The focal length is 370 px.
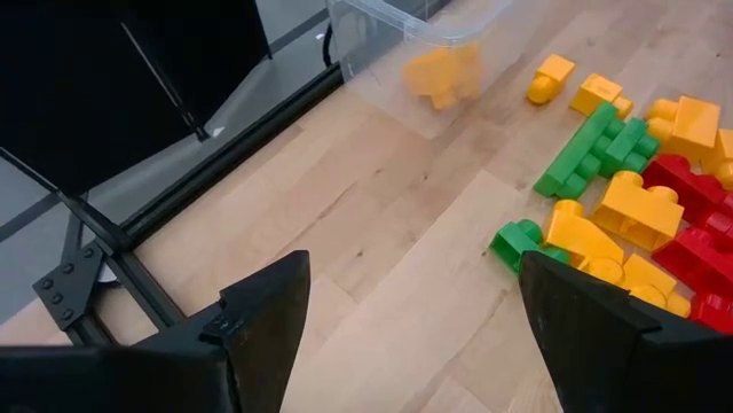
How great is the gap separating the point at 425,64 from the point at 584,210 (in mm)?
215

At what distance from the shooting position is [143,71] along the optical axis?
1.260 m

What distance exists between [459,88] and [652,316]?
34.5 centimetres

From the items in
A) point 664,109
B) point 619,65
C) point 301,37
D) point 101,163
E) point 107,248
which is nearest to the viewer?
point 107,248

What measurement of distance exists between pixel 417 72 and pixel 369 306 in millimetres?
220

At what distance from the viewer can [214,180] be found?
410mm

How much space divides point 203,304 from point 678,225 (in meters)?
0.433

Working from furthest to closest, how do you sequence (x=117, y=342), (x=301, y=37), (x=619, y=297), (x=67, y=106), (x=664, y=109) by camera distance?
(x=301, y=37)
(x=67, y=106)
(x=664, y=109)
(x=117, y=342)
(x=619, y=297)

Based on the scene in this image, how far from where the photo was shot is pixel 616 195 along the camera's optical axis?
343 mm

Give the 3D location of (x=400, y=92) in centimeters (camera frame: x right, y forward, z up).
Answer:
(3.3, 39.4, 12.5)

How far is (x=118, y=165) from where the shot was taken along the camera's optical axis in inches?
57.98

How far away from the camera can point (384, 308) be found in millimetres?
330

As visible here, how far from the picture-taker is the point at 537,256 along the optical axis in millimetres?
99

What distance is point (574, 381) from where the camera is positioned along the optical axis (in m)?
0.080

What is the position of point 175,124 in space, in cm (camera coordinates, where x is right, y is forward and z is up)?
(-78.1, 148.5, 34.6)

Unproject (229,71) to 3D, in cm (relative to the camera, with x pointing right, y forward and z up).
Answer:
(-62.1, 163.6, 61.4)

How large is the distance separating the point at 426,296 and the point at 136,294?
0.855ft

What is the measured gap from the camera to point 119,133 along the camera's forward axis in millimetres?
1374

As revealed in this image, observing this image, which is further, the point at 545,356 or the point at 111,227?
the point at 111,227

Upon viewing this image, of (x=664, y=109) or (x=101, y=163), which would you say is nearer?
(x=664, y=109)

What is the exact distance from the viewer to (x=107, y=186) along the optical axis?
1.499 metres

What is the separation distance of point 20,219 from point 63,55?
0.774 m

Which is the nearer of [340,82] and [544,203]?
[544,203]
